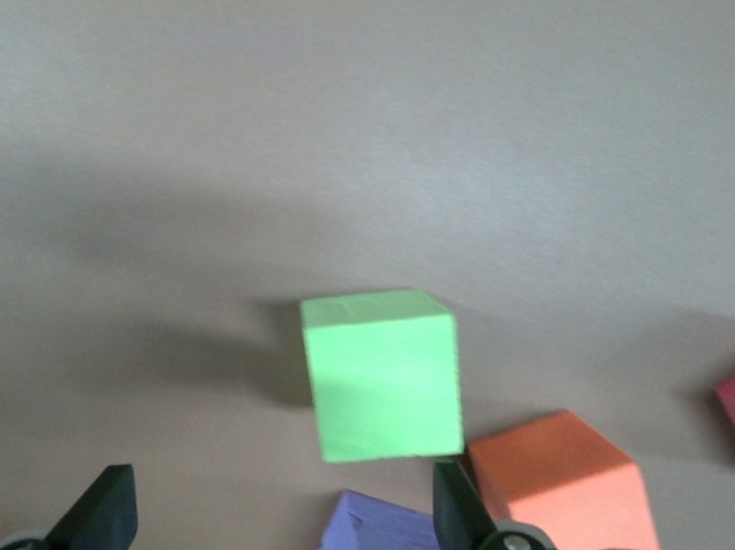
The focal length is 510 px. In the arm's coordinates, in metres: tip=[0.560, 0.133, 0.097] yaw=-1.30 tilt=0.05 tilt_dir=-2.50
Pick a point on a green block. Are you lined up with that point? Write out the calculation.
Green block: pixel (381, 348)
Going straight down, the gripper lands at: (292, 369)
Gap right in the image: about 0.038 m
Gap up in the image: about 0.027 m
Image right, in the arm's axes = (cos(yaw), sin(yaw)) = (cos(-1.30), sin(-1.30)) = (0.267, -0.964)
Image up, in the arm's axes = (-sin(yaw), cos(yaw)) = (0.964, 0.267)
Move = gap right * image right + gap up * image up = 0.038 * (0.267, -0.964) + 0.027 * (0.964, 0.267) = (0.036, -0.029) m
New position = tip + move = (0.560, 0.133) + (0.036, -0.029) = (0.596, 0.104) m
Distance to move = sqrt(0.036^2 + (-0.029)^2) = 0.046 m
Lined up (within 0.02 m)? 0.046 >= 0.02, so no
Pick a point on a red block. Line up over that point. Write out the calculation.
Red block: pixel (549, 473)
Going straight down, the gripper lands at: (292, 369)
Gap right in the image: about 0.118 m
Gap up in the image: about -0.040 m
Image right, in the arm's axes = (cos(yaw), sin(yaw)) = (cos(-1.30), sin(-1.30)) = (0.267, -0.964)
Image up, in the arm's axes = (-sin(yaw), cos(yaw)) = (0.964, 0.267)
Move = gap right * image right + gap up * image up = 0.118 * (0.267, -0.964) + (-0.040) * (0.964, 0.267) = (-0.007, -0.124) m
New position = tip + move = (0.560, 0.133) + (-0.007, -0.124) = (0.553, 0.009) m
Distance to move = sqrt((-0.007)^2 + (-0.124)^2) = 0.124 m
Lined up to begin with (within 0.02 m)? 0.124 >= 0.02, so no
